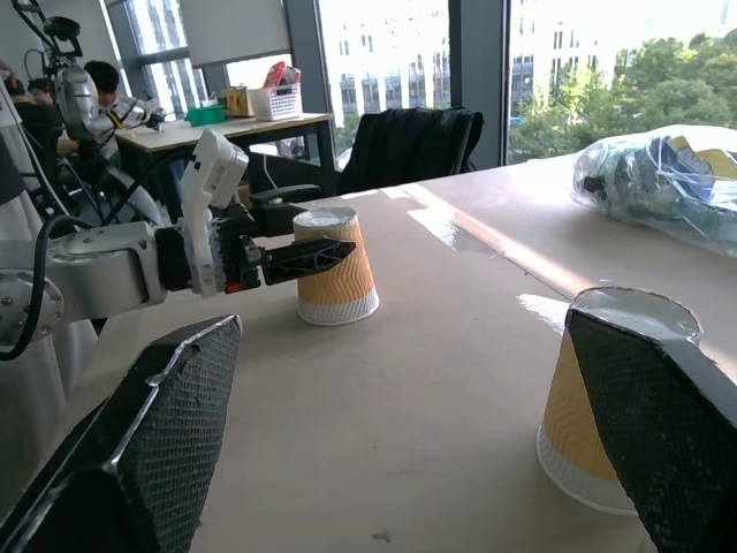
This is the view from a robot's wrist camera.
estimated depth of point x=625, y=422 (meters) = 0.080
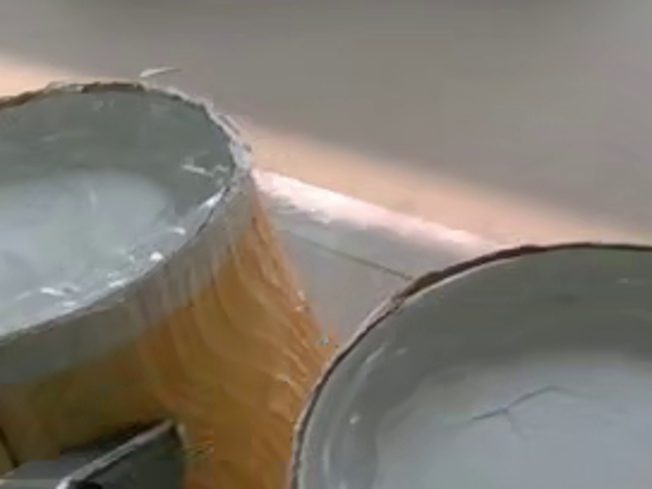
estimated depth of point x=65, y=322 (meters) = 0.101
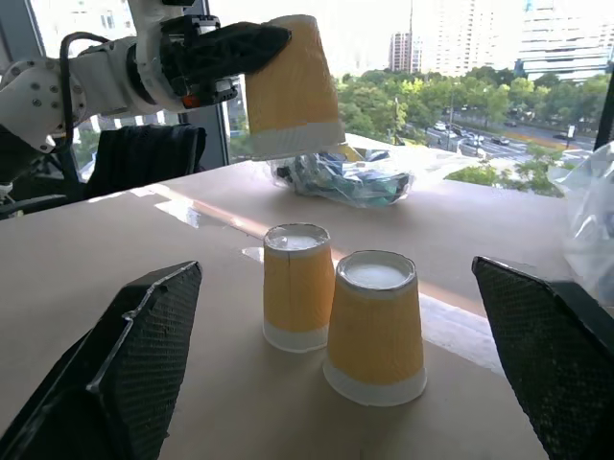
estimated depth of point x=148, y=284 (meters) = 0.078
